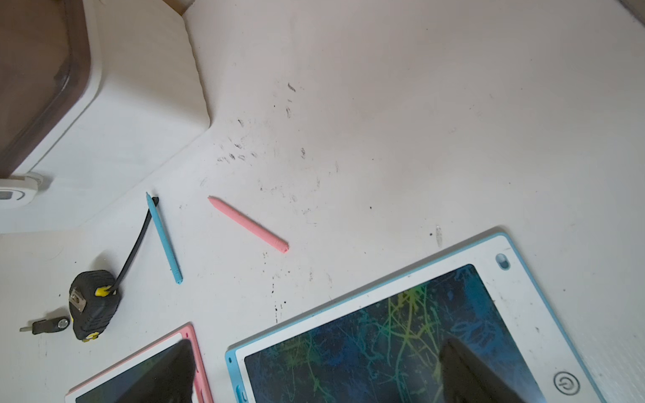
Is the point at (171, 198) more than 0.4 metres from where the picture was taken? (yes/no) no
What's the distance to the point at (447, 323) from the camera position, in meters? 0.209 metres
The point at (593, 269) is how far from the camera, in meters? 0.184 metres
What distance separates the point at (616, 120) from the point at (368, 168), in meters? 0.159 metres
